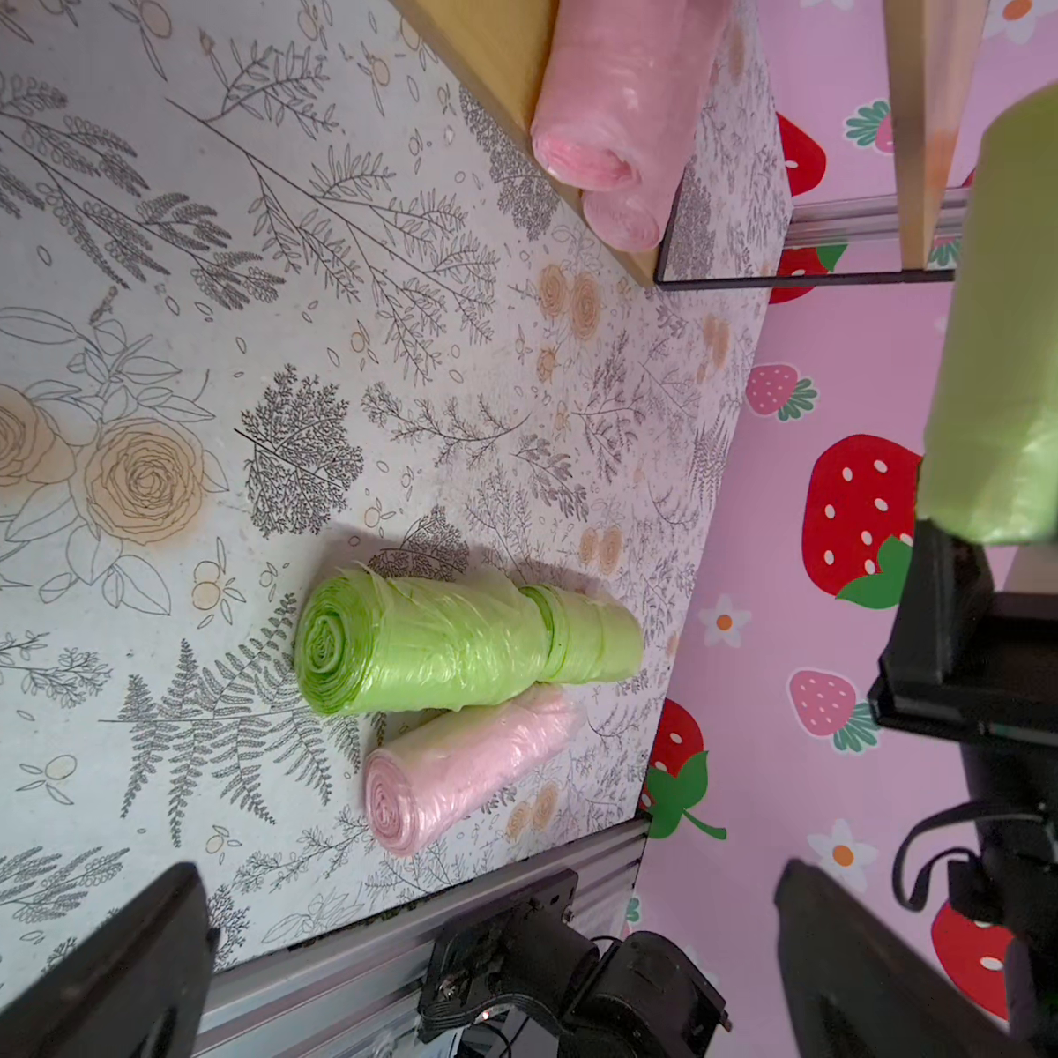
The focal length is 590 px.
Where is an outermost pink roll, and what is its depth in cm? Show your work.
Location: (474, 751)
Opposite edges: (369, 820), (558, 687)
Size in the image = √((558 − 369)² + (820 − 687)²) = 231 px
Actual size ≈ 13.1 cm
Distance from the camera = focal length × actual size ÷ size in the image = 590 × 13.1 ÷ 231 = 33.5 cm
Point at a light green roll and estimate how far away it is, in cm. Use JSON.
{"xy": [398, 644], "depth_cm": 24.0}
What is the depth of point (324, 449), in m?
0.25
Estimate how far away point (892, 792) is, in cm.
57.8
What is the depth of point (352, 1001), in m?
0.33
